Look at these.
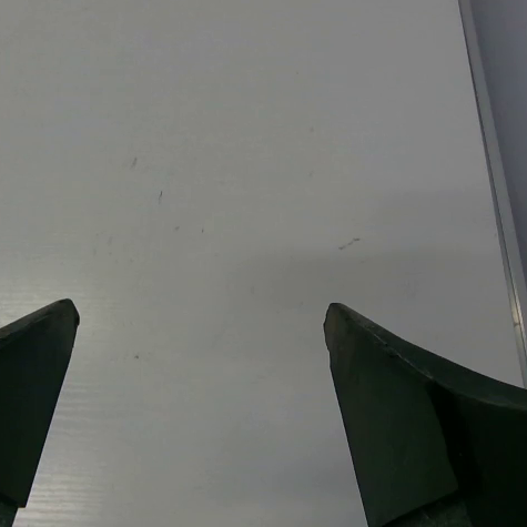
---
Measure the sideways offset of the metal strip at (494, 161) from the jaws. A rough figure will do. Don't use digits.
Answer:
right by two hundred thirty-seven millimetres
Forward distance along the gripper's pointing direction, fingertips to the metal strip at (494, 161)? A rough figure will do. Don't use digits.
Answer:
two hundred twelve millimetres
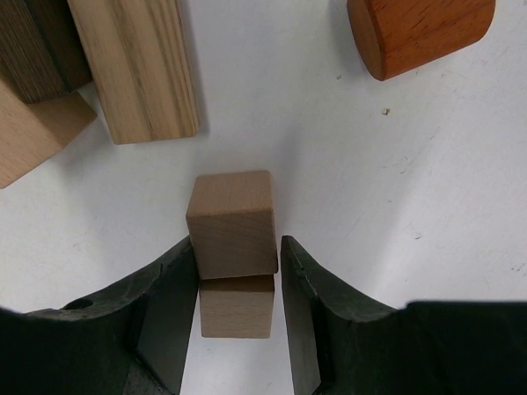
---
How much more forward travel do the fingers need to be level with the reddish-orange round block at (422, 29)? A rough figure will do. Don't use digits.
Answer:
ten millimetres
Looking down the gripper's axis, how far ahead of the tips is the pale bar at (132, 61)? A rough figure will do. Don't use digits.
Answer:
eighteen millimetres
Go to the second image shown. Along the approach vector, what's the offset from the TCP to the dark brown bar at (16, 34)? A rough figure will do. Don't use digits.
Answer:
nine millimetres
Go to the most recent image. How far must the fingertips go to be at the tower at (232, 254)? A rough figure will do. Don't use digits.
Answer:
twenty-six millimetres
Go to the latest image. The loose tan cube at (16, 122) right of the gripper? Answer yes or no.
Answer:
no
